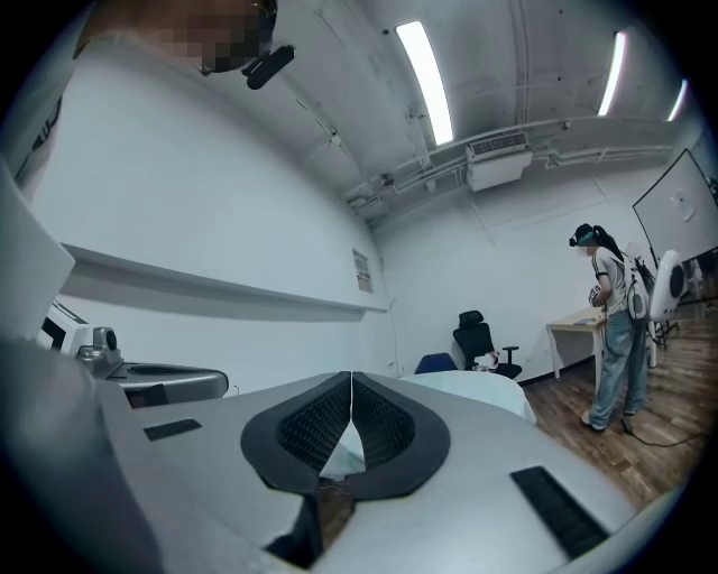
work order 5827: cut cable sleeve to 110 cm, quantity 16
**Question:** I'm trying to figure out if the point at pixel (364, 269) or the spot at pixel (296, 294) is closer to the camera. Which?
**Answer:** the spot at pixel (296, 294)

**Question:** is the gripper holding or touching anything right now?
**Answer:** it doesn't look like it's holding anything.

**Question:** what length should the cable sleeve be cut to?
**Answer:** it should be cut to 110 cm.

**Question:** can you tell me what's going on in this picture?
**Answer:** a fisheye view past a grey gripper shows a white-walled room where someone in jeans and headgear stands by a table, with an office chair nearby.

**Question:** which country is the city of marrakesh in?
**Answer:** marrakesh is in morocco.

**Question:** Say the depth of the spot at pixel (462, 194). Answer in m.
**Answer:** approx. 2.21 m

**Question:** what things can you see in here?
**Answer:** gripper, office chair, table, person, ceiling lights, whiteboard

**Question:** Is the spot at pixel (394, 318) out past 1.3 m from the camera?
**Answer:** yes

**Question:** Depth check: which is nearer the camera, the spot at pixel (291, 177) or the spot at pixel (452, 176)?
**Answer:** the spot at pixel (291, 177)

